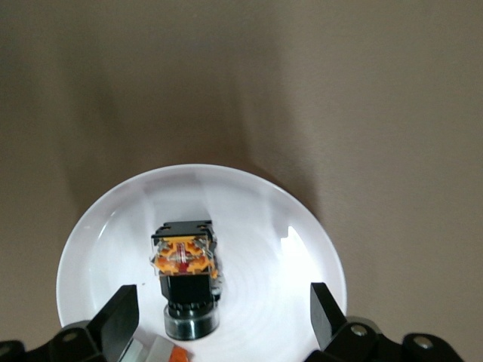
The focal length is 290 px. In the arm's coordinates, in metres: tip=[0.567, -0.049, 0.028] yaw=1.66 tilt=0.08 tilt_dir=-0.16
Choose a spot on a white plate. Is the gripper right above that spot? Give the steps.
White plate: at (275, 249)
Going straight down, the gripper lands at: (227, 261)
Gap right in the image: about 0.032 m
Gap up in the image: about 0.009 m
Image right, in the arm's axes = (cos(yaw), sin(yaw)) = (cos(1.66), sin(1.66)) = (-0.089, 0.996)
Image up, in the arm's axes = (-sin(yaw), cos(yaw)) = (-0.996, -0.089)
Move = gap right * image right + gap up * image up = 0.032 * (-0.089, 0.996) + 0.009 * (-0.996, -0.089) = (-0.012, 0.031) m
Target = tip + move = (0.567, -0.049) + (-0.012, 0.031) = (0.555, -0.018) m
Distance to move = sqrt((-0.012)^2 + 0.031^2) = 0.033 m
Lined up (within 0.02 m)? 0.033 >= 0.02, so no
